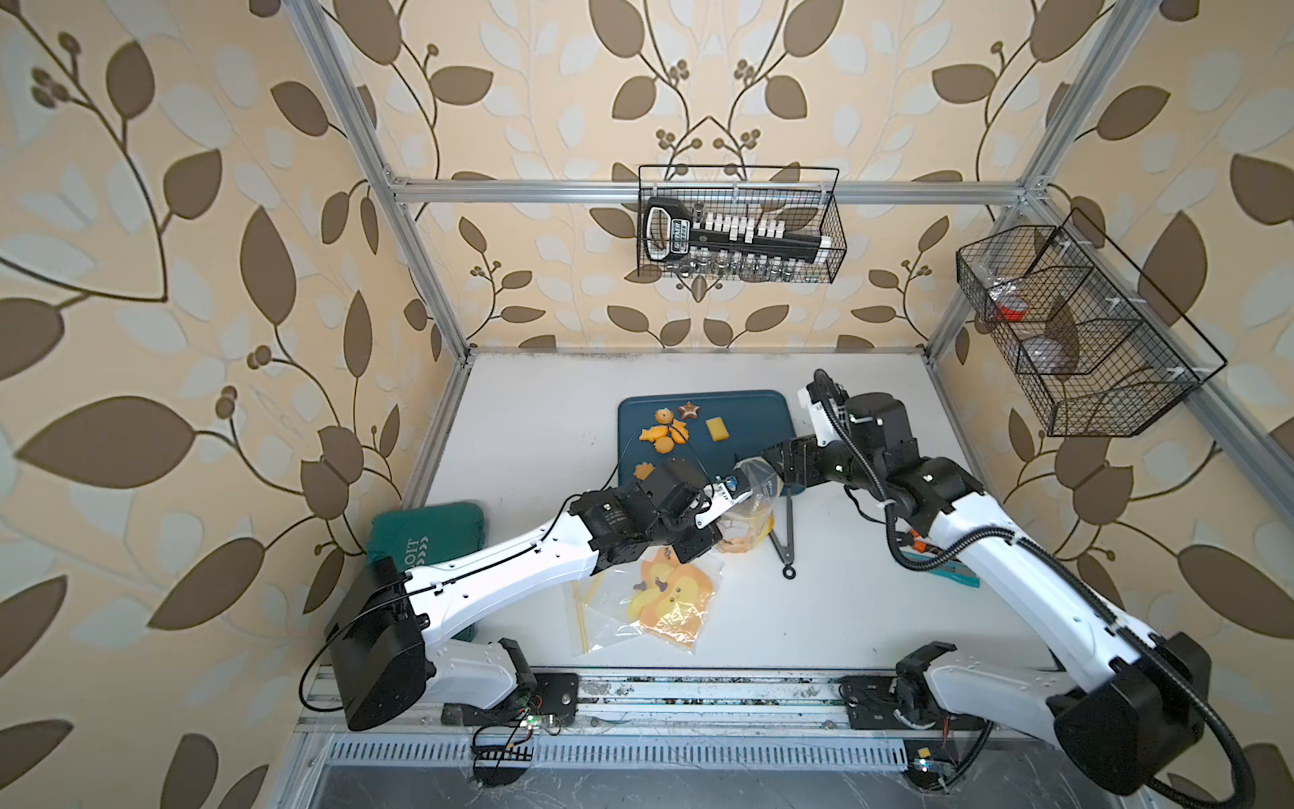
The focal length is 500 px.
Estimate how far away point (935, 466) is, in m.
0.564
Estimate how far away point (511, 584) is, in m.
0.465
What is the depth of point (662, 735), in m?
0.727
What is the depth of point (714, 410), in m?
1.108
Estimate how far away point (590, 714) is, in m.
0.746
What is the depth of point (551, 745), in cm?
72.3
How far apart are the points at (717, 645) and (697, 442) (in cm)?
39.9
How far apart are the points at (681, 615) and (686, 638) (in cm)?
3.6
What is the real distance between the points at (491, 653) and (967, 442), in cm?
104.5
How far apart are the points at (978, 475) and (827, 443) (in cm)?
58.7
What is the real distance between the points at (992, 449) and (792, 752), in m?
0.733
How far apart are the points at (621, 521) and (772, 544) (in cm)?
44.5
